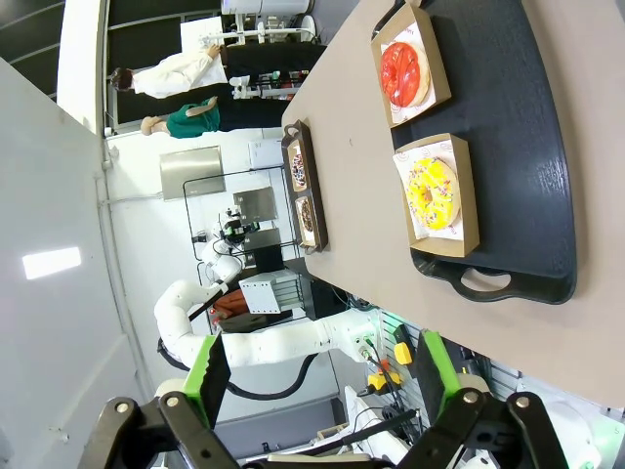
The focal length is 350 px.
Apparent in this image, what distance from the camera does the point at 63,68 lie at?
11.291 ft

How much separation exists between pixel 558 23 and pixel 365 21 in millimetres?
402

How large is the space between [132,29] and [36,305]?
13.433ft

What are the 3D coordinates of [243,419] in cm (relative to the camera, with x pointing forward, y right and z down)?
(432.8, -93.8, 238.1)

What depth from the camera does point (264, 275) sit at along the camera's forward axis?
2.435m

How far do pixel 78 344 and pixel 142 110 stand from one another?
3176 millimetres

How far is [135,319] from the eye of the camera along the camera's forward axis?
410.7cm

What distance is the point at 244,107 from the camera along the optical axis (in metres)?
2.906

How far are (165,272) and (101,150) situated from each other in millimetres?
1828

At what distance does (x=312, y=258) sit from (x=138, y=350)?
389.7 centimetres

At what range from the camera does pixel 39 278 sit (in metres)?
2.107

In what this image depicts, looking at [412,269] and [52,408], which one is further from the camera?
[52,408]

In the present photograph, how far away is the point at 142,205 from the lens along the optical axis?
4.091 meters

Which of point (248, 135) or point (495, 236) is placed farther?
point (248, 135)

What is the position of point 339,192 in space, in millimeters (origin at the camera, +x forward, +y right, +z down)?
(845, 63, -120)

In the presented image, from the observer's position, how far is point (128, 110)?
4167 millimetres

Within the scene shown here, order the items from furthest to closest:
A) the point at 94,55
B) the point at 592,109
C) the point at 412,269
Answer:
the point at 94,55
the point at 412,269
the point at 592,109

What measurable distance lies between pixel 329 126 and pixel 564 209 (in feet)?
2.071

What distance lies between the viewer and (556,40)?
9.07 inches

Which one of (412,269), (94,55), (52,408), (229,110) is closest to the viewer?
(412,269)

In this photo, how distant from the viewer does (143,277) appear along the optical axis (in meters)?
4.112

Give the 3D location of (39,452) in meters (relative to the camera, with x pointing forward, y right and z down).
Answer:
(1.434, -1.702, 1.304)

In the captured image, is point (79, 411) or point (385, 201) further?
point (79, 411)
